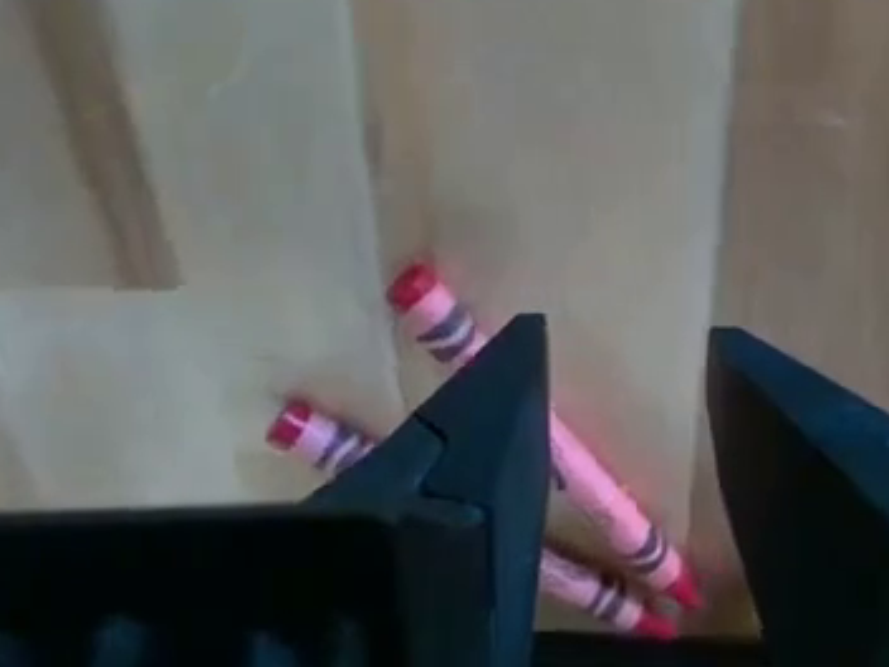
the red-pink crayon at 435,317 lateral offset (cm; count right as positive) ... -3
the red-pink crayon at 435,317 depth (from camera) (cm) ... 13
